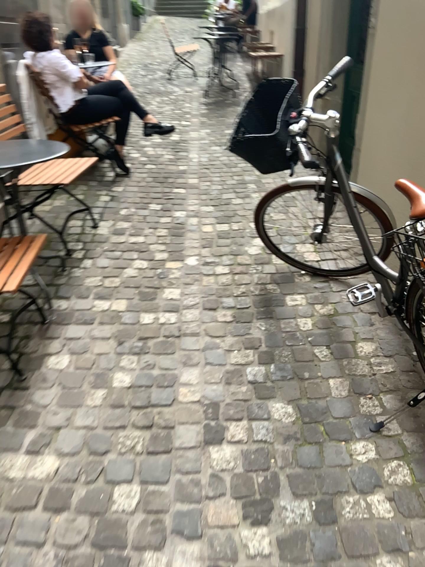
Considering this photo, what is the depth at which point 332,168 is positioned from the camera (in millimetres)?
2004

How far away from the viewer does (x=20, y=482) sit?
62.7 inches

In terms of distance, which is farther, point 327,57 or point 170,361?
point 327,57

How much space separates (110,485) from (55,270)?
1.45m

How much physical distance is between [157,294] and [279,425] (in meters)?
1.04

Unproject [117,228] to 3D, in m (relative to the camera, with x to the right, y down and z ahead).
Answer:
(-0.63, -0.33, 3.18)

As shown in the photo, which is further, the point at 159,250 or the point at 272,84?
the point at 159,250

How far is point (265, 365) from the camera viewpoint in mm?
2084

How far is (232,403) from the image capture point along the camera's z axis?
1.91 m

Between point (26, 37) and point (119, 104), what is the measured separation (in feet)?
2.65

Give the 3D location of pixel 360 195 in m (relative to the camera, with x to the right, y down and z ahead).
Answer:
(0.68, -0.37, 2.16)

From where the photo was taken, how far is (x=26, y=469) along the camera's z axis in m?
1.63

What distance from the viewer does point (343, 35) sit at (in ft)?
11.9

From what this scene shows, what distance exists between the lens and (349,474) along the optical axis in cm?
161

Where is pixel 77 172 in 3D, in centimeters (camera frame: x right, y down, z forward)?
(-80, -62, 284)

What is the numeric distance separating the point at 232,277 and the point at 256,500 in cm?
136

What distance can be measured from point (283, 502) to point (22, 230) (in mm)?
1565

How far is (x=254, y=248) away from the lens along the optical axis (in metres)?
2.95

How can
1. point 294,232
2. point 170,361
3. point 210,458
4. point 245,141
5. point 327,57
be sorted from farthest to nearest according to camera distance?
1. point 327,57
2. point 294,232
3. point 170,361
4. point 245,141
5. point 210,458

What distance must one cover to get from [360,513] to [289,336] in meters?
0.88

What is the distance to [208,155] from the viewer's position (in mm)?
4473

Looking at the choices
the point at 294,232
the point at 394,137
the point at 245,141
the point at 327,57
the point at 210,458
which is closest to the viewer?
the point at 210,458

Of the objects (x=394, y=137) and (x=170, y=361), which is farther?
(x=394, y=137)
